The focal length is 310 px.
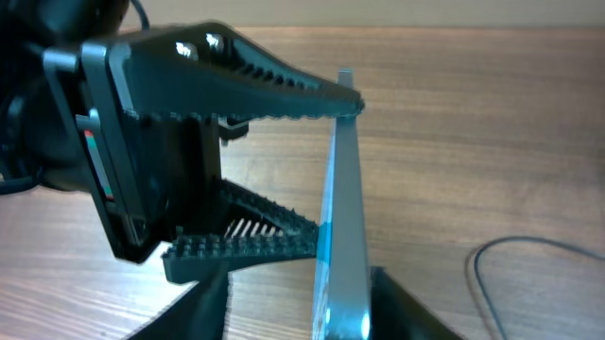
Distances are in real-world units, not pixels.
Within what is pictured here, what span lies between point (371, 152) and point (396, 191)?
7.0 centimetres

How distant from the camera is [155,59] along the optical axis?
3.77 inches

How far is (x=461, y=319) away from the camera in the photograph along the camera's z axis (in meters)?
0.37

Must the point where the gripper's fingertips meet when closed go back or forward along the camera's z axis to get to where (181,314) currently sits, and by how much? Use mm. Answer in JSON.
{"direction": "back", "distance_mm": 32}

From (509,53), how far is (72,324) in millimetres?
787

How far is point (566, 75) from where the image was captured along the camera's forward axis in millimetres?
487

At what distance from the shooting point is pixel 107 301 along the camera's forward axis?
1.375ft

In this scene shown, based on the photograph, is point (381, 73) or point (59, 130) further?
point (381, 73)

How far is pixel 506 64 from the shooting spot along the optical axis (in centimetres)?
50.7

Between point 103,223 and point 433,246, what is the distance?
385 mm

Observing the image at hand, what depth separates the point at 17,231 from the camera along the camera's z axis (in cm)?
47.6

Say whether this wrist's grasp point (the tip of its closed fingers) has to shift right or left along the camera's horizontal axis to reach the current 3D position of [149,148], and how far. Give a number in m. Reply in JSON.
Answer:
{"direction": "left", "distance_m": 0.058}

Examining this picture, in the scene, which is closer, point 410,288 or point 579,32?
point 410,288

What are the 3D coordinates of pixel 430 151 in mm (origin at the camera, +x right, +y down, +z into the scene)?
(197, -27, 459)

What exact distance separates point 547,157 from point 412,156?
190 millimetres

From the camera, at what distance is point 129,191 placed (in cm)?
12.2

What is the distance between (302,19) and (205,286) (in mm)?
590

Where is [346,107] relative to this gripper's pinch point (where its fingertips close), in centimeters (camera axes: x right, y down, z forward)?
(1.8, -5.8, 1.8)

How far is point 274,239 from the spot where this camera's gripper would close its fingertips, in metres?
0.06

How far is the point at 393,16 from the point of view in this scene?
21.51 inches

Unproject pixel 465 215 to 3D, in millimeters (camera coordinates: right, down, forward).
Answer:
(227, 64, 416)

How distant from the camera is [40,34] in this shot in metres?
0.15

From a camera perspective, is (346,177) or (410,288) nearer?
(346,177)

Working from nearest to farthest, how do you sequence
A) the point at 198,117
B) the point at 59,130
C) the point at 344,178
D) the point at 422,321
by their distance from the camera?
the point at 422,321
the point at 344,178
the point at 198,117
the point at 59,130

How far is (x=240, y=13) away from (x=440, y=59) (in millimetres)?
375

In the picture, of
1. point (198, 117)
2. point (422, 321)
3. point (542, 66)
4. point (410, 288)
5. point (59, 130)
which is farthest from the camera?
point (542, 66)

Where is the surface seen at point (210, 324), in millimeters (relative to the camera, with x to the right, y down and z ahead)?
(-22, 38, 75)
